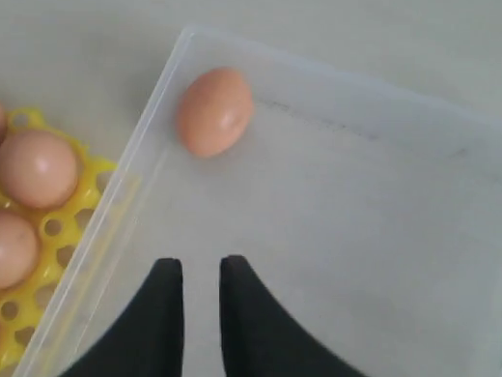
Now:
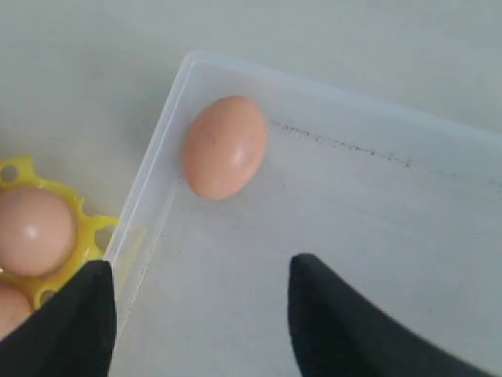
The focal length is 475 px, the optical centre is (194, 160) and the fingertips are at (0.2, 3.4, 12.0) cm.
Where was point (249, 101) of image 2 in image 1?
[238, 73]
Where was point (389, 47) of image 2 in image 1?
[360, 39]
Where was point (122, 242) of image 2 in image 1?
[116, 191]
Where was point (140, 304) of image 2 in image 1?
[131, 246]
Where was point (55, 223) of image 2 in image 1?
[62, 163]
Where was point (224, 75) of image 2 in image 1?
[217, 48]
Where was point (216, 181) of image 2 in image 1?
[205, 140]
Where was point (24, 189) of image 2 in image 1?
[35, 132]
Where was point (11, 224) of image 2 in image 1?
[23, 157]
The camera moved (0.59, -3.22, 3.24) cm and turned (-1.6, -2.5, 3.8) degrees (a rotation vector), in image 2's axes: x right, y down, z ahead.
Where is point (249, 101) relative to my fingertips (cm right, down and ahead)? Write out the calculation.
Same point in image 1: (238, 73)
Lens distortion: small
With the camera's turn undone = (238, 73) rotated by (1.6, 2.5, -3.8) degrees = (253, 55)
Parallax in y = 55 - 101 = -46 px
Pixels from centre = 55 - 160 = -105 px
Depth = (focal length * move down - pixels from centre * move ahead) / parallax = (475 * (-3.22) - (-105) * 3.24) / (-46) = (-1529.5 - (-340.2)) / (-46) = -1189.3 / (-46) = 25.9 cm
Right of the camera = (x - centre x) * depth / focal length = (249 - 194) * 25.9 / 475 = 3.0 cm
Down from the camera = (y - centre y) * depth / focal length = (101 - 160) * 25.9 / 475 = -3.2 cm
From the fingertips = (right, down, depth) - fingertips = (3.0, -3.2, 25.9) - (0.2, 3.4, 12.0) = (2.8, -6.6, 13.9) cm
Between the fingers? no
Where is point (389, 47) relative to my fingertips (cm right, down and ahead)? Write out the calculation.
Same point in image 1: (360, 39)
Lens distortion: small
With the camera's turn undone = (360, 39) rotated by (1.6, 2.5, -3.8) degrees = (376, 11)
Parallax in y = 11 - 47 = -36 px
Pixels from centre = 11 - 160 = -149 px
Depth = (focal length * move down - pixels from centre * move ahead) / parallax = (475 * (-3.22) - (-149) * 3.24) / (-36) = (-1529.5 - (-482.76)) / (-36) = -1046.74 / (-36) = 29.1 cm
Right of the camera = (x - centre x) * depth / focal length = (389 - 194) * 29.1 / 475 = 11.9 cm
Down from the camera = (y - centre y) * depth / focal length = (47 - 160) * 29.1 / 475 = -6.9 cm
From the fingertips = (right, down, depth) - fingertips = (11.9, -6.9, 29.1) - (0.2, 3.4, 12.0) = (11.7, -10.3, 17.1) cm
Between the fingers? no
